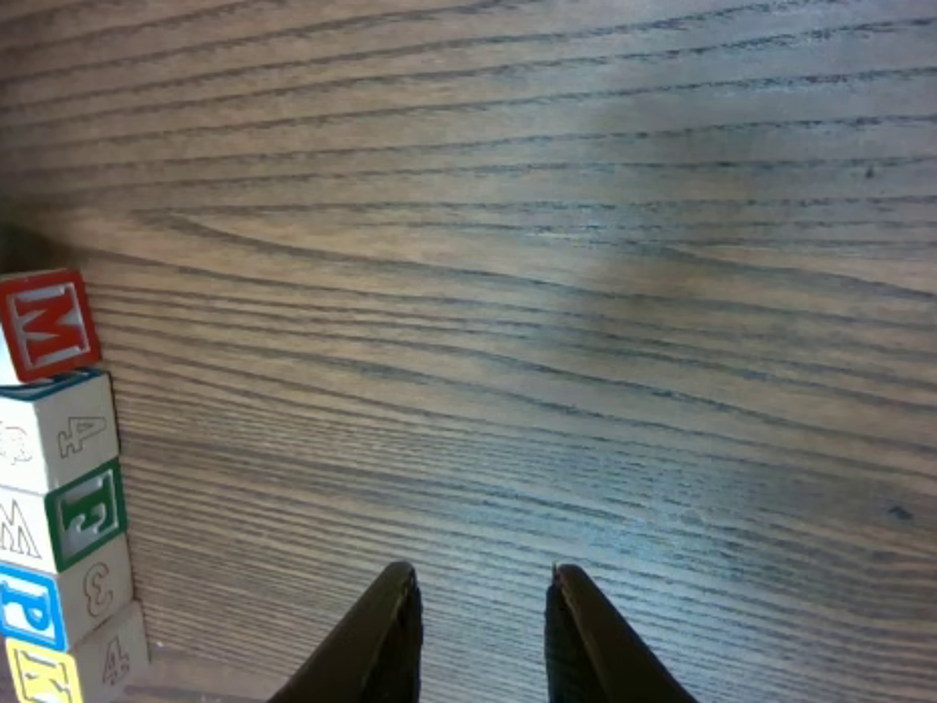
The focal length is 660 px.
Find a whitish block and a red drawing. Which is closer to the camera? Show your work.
Whitish block: at (71, 683), depth ≈ 22.1 cm
Red drawing: at (39, 301), depth ≈ 19.1 cm
Compare the depths: 19.1 < 22.1
Closer to the camera: red drawing
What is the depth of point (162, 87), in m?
0.179
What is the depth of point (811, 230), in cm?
14.6
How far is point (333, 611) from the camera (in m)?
0.217
